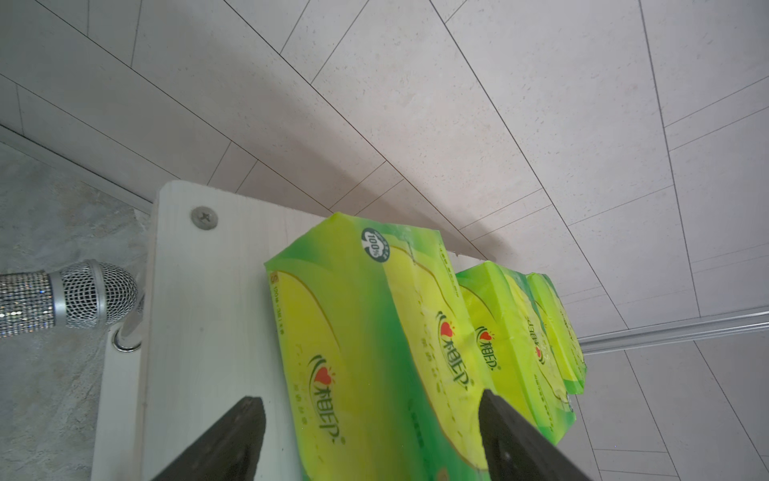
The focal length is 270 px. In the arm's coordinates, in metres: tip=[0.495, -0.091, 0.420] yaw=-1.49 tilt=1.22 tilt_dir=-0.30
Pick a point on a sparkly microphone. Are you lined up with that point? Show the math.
Sparkly microphone: pixel (95, 293)
Spot straight below the gripper: (375, 402)
Error right in the image ≈ -0.094 m
Error up in the image ≈ 0.076 m
Image right, in the arm's axes = (cos(yaw), sin(yaw)) = (cos(-1.49), sin(-1.49)) = (0.081, -0.997)
Image up, in the arm's axes = (-sin(yaw), cos(yaw)) = (0.997, 0.081)
Move = error right × image right + error up × image up = -0.094 × (0.081, -0.997) + 0.076 × (0.997, 0.081) = (0.068, 0.100) m
Target = tip + move = (0.495, -0.091) + (0.068, 0.100) = (0.563, 0.009) m
Distance to move = √(0.068² + 0.100²) = 0.121 m
Lined up (within 0.02 m)? 0.121 ≥ 0.02, so no
